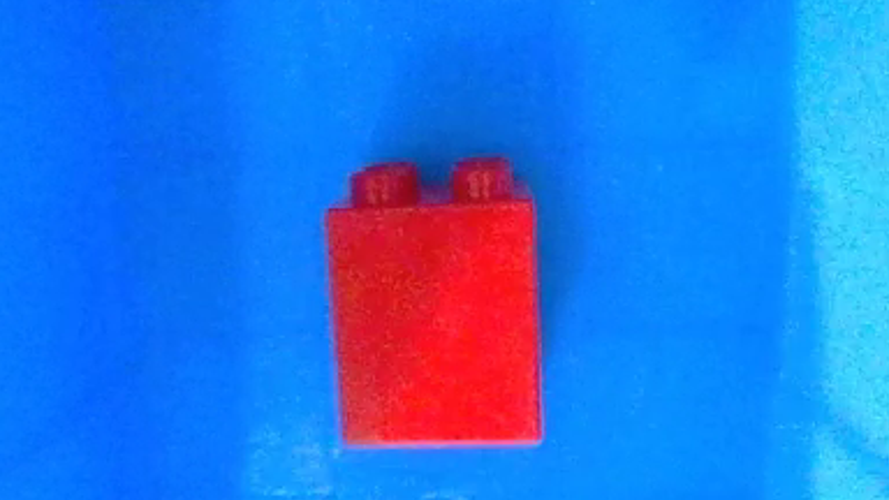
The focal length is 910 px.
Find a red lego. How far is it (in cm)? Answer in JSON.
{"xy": [436, 329], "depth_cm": 13.9}
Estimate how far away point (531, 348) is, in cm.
13.8
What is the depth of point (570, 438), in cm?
17.5
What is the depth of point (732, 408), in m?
0.169
